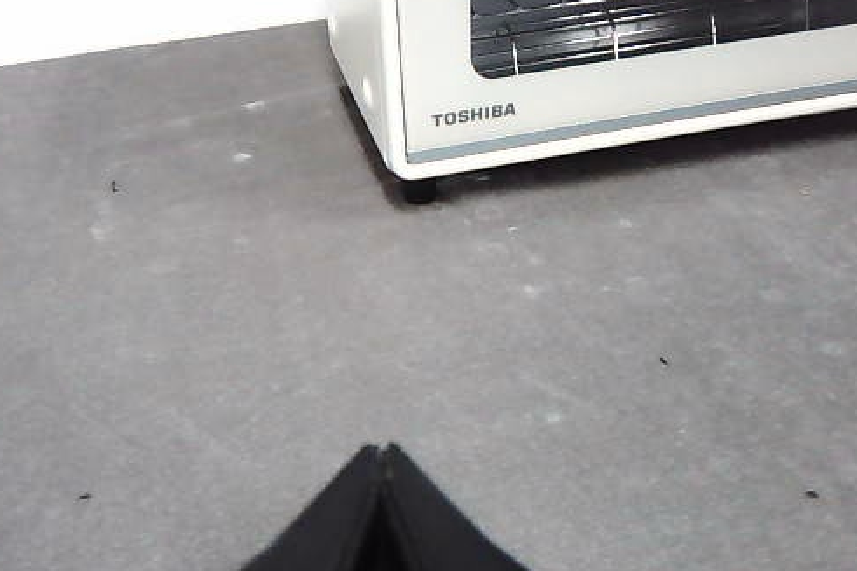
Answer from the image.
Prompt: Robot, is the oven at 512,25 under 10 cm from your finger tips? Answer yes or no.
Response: no

